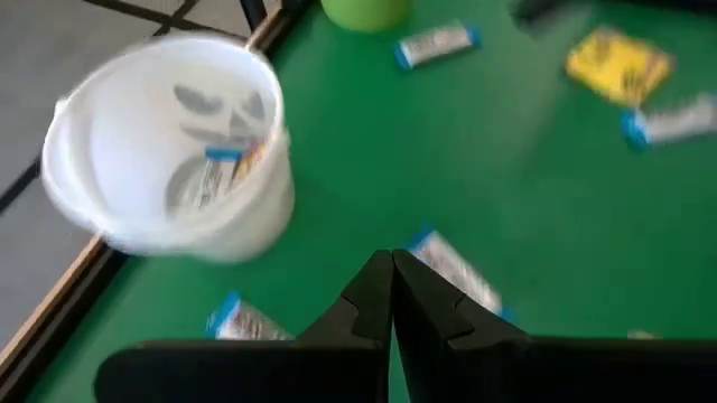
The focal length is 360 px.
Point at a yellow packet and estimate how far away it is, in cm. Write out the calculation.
Position in the image: (616, 63)
Opposite edges: (578, 44), (656, 86)
Size in the image = √((656 − 578)² + (86 − 44)²) = 89 px
Actual size ≈ 8.2 cm
Depth = focal length × actual size / size in the image = 360 × 8.2 / 89 = 33.2 cm
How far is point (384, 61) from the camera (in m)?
0.39
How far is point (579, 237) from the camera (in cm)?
28.5
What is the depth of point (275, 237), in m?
0.30
